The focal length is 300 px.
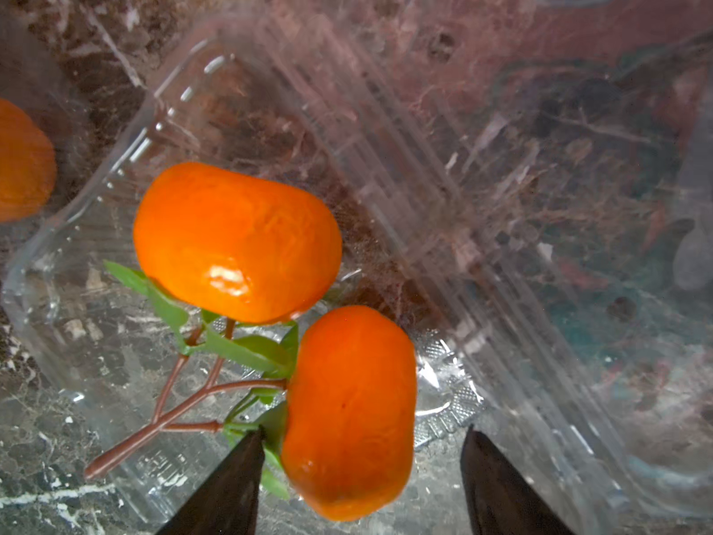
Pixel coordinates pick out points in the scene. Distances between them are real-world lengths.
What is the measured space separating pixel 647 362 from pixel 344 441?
12.3 cm

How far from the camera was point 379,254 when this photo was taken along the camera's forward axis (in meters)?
0.135

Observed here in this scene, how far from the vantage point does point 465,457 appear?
9.1cm

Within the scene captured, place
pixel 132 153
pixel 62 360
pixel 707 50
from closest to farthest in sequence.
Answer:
1. pixel 707 50
2. pixel 132 153
3. pixel 62 360

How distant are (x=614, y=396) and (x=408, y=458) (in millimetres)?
92

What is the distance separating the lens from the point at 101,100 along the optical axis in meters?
0.157

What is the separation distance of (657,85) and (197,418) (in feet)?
0.819

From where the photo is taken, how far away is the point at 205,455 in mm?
172

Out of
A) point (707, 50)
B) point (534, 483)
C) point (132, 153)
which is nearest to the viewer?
point (707, 50)

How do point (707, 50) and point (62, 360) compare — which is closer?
point (707, 50)

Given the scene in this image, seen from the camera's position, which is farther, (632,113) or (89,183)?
(89,183)

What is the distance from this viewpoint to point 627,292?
11.5 cm

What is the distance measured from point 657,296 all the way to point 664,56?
0.261ft

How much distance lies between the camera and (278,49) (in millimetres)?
133

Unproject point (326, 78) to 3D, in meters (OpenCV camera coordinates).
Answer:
(-0.013, -0.075, 0.130)

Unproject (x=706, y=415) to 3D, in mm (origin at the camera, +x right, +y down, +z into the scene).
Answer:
(138, 54, 114)

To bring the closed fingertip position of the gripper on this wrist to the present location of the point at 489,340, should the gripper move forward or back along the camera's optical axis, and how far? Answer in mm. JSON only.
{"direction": "forward", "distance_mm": 35}

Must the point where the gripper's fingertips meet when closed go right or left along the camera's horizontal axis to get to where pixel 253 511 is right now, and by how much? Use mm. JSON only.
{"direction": "left", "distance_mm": 32}

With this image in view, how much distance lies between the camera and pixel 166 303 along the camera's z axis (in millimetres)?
104

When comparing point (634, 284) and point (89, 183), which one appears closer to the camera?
point (634, 284)

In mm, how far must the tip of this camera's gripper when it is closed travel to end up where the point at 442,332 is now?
59

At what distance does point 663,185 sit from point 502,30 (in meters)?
0.080

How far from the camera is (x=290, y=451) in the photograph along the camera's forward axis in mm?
92

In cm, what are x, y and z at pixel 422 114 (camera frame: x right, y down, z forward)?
(2.7, -5.8, 12.4)

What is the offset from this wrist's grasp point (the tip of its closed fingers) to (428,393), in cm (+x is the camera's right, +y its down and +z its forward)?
(3.1, 0.2, 4.4)

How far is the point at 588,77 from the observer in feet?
0.359
